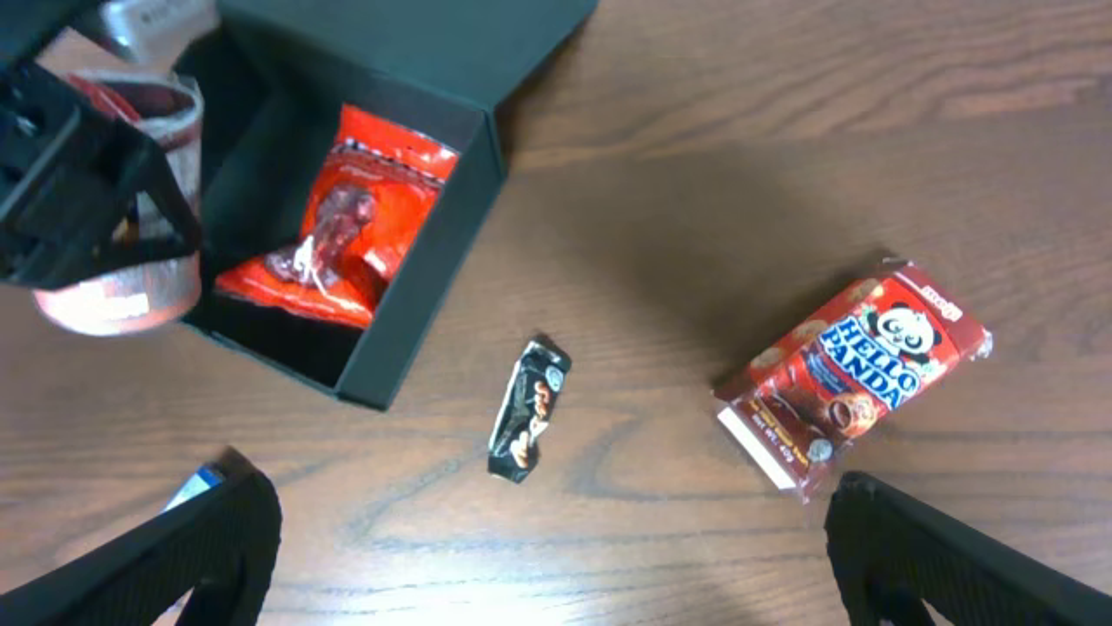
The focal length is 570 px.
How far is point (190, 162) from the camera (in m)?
0.251
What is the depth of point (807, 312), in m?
0.368
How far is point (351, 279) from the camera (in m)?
0.331
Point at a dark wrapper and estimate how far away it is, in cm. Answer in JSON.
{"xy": [542, 366], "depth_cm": 34.6}
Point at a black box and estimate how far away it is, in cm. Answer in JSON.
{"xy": [419, 59], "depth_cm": 34.8}
